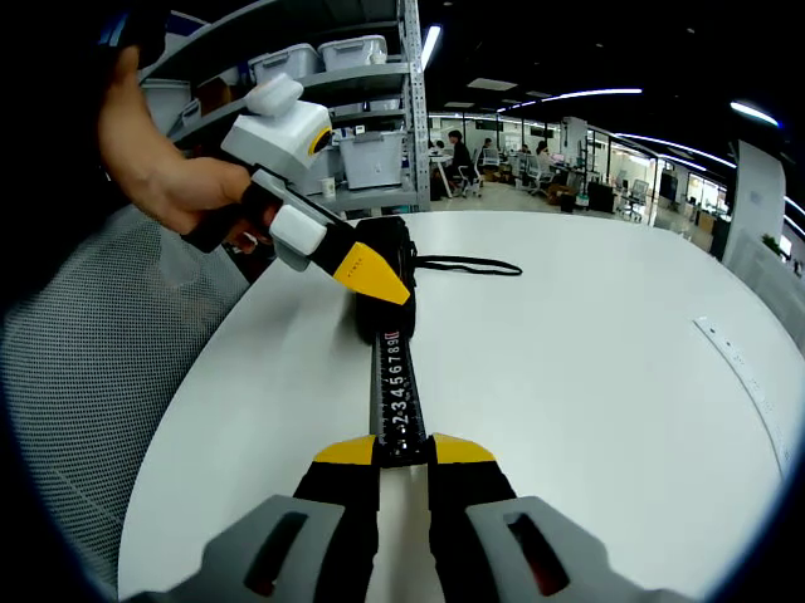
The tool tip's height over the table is two centimetres.
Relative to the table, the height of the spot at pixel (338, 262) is seven centimetres.
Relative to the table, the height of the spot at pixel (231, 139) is eighteen centimetres.
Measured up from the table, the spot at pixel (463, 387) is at zero centimetres.
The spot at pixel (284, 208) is eleven centimetres above the table.
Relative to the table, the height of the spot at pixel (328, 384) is zero centimetres.
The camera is fourteen centimetres above the table.
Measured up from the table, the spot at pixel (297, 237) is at nine centimetres.
